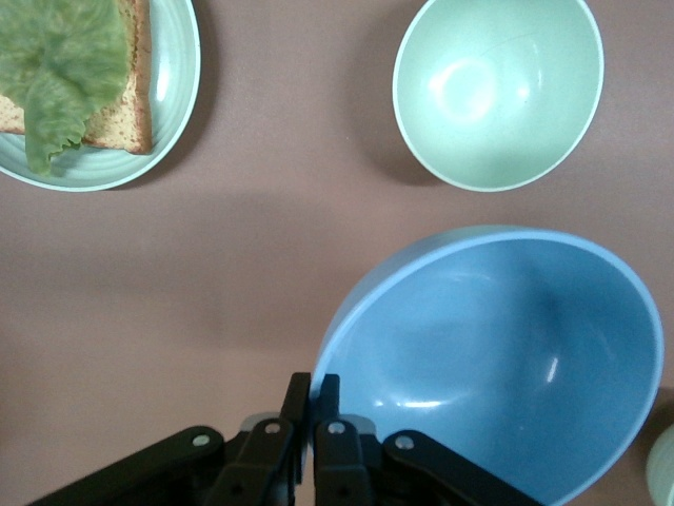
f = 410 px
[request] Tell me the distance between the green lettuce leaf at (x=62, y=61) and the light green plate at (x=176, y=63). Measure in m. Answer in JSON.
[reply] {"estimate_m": 0.071}
